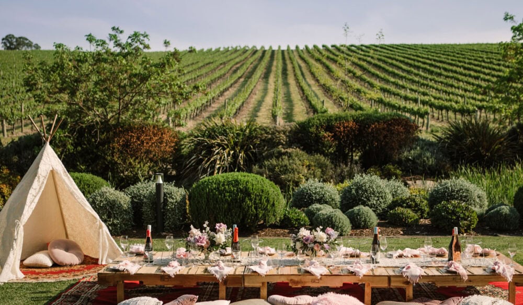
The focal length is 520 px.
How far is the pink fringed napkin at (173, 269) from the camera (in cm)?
596.5
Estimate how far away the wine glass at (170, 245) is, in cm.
646.5
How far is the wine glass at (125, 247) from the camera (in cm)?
656.8
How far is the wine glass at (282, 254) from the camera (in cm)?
646.9
